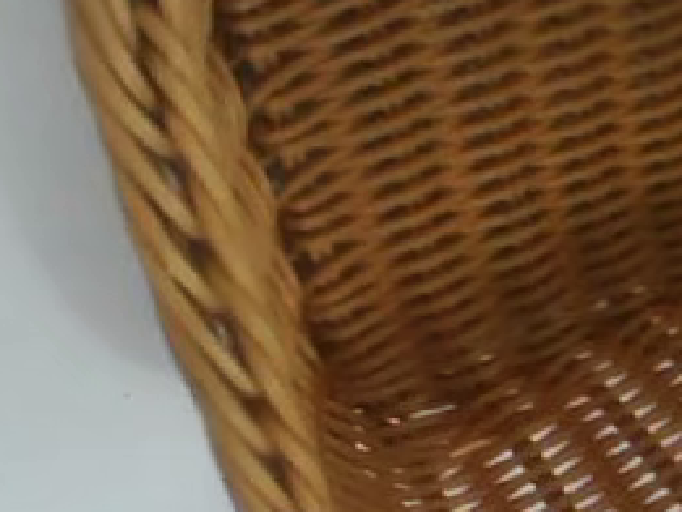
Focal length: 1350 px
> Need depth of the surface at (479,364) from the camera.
About 0.31 m.
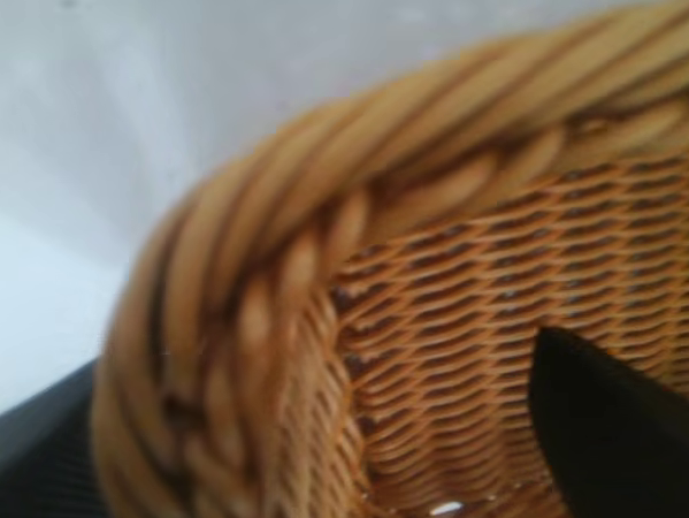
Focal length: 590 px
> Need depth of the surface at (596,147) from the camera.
About 0.16 m.
